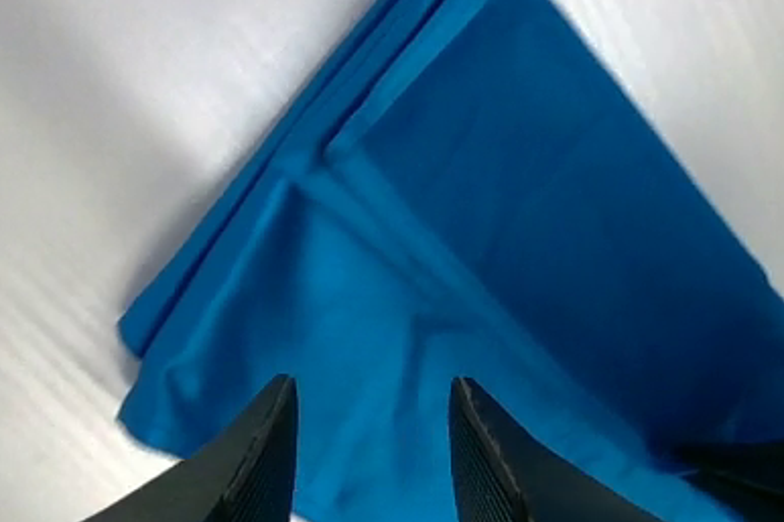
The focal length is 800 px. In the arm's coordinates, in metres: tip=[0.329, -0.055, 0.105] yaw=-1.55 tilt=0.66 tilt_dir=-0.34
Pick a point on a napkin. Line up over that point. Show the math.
Napkin: pixel (529, 256)
Spot straight below the gripper: (288, 283)
Offset right in the image ≈ 0.075 m
Offset up in the image ≈ 0.004 m
Image right, in the arm's axes = (cos(yaw), sin(yaw)) = (cos(-1.55), sin(-1.55)) = (0.021, -1.000)
Image up, in the arm's axes = (-sin(yaw), cos(yaw)) = (1.000, 0.021)
Move = offset right · image right + offset up · image up = 0.075 · (0.021, -1.000) + 0.004 · (1.000, 0.021) = (0.006, -0.075) m
Target = tip + move = (0.329, -0.055) + (0.006, -0.075) = (0.335, -0.130) m
Distance to move = √(0.006² + (-0.075)²) = 0.075 m
Lined up before moving (within 0.02 m)? 0.075 ≥ 0.02, so no
